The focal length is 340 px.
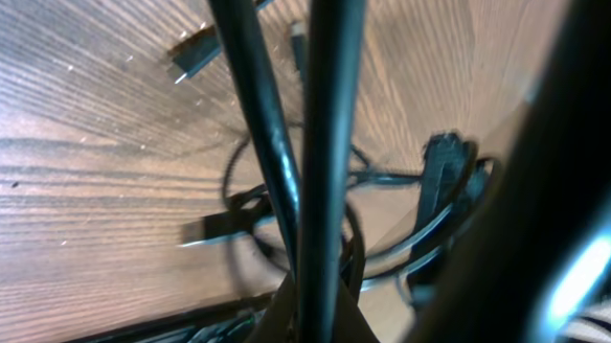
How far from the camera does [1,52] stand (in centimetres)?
13.1

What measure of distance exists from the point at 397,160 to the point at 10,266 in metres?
0.468

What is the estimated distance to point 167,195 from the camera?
0.819 feet

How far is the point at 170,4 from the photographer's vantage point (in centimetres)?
15.5

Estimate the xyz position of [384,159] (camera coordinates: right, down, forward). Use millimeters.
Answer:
(117, -18, 498)

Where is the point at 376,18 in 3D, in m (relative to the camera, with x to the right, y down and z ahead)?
(0.054, -0.117, 0.254)

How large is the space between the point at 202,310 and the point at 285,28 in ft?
1.282

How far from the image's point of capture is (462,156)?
0.652 feet

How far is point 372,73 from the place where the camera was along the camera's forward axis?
31.0 centimetres

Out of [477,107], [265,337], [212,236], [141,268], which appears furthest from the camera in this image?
[477,107]

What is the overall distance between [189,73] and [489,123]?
815mm

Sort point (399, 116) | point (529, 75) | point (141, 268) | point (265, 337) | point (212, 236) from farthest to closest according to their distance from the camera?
point (529, 75), point (399, 116), point (212, 236), point (141, 268), point (265, 337)

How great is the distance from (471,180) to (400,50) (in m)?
0.160

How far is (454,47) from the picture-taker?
380mm

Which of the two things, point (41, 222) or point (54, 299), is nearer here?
point (41, 222)

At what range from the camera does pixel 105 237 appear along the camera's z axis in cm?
24.1

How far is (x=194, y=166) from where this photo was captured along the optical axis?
0.805ft

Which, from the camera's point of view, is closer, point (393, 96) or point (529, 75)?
point (393, 96)

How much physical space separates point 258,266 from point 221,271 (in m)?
0.079

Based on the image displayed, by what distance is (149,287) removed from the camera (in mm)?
326

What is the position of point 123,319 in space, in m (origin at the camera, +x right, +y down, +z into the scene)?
(-0.179, 0.146, 0.342)

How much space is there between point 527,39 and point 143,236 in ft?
2.014

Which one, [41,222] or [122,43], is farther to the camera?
[41,222]
